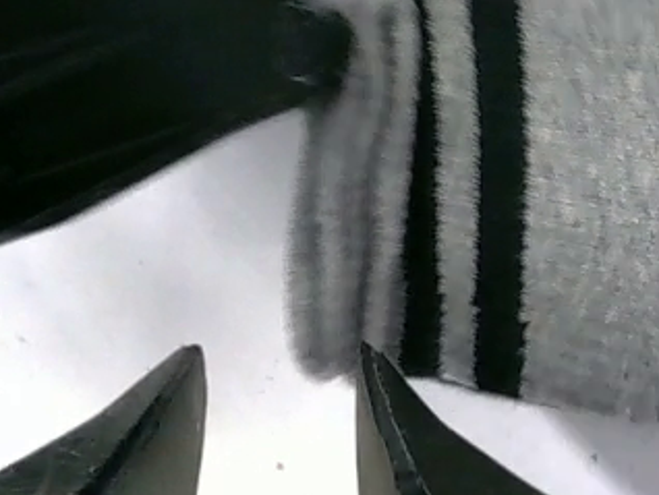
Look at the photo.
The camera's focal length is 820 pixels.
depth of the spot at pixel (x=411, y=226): 178mm
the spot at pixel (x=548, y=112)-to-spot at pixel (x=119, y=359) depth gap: 110mm
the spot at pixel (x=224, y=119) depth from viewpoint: 154mm
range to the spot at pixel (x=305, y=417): 214mm
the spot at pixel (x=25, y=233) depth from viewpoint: 136mm
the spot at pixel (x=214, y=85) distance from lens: 151mm
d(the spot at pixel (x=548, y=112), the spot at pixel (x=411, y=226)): 39mm
